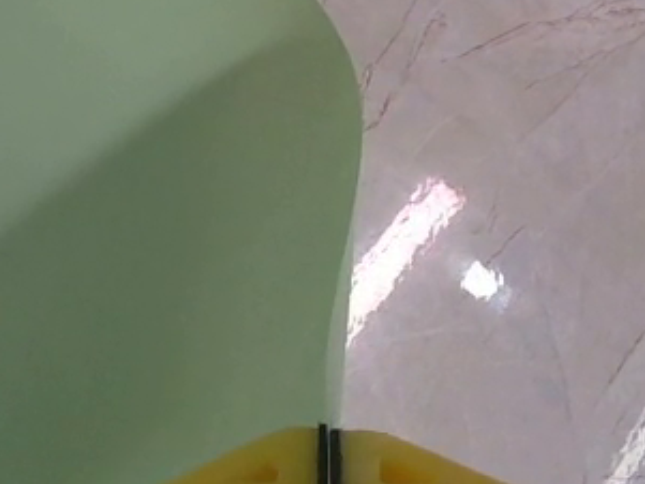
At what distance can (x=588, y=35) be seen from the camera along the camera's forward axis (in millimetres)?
165

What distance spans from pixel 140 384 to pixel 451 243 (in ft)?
0.19

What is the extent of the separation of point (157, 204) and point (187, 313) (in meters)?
0.02

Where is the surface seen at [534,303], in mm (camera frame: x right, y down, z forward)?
(40, 11, 160)

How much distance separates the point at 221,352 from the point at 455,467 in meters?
0.06

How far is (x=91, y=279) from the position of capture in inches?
4.92

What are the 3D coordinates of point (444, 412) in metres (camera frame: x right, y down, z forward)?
(0.022, 0.030, 0.152)

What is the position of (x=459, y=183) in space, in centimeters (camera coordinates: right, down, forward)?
(2.5, -1.1, 15.2)

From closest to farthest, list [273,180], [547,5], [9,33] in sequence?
[9,33] → [273,180] → [547,5]

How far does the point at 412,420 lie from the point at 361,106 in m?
0.06

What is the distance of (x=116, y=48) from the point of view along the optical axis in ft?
0.41

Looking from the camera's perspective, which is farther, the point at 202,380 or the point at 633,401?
the point at 633,401

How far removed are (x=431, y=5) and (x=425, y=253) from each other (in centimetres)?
4.4

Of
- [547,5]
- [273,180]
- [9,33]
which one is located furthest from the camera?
[547,5]

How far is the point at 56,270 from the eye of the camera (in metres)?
0.12

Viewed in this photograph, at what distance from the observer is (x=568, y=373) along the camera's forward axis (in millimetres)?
165

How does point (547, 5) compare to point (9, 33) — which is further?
point (547, 5)

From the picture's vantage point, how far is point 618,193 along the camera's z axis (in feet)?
0.56

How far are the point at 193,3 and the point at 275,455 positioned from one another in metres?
0.07

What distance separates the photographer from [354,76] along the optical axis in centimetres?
14.2

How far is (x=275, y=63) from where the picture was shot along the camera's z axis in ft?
0.45

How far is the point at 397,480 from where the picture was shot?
8.1 centimetres
